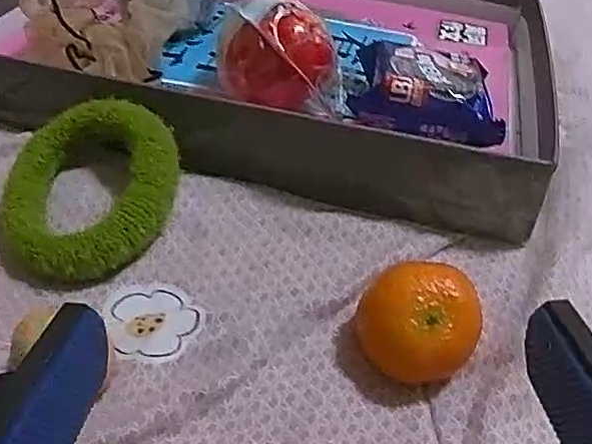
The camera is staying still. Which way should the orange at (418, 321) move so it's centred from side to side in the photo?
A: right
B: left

B

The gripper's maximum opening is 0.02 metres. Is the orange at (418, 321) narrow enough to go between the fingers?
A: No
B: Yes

A

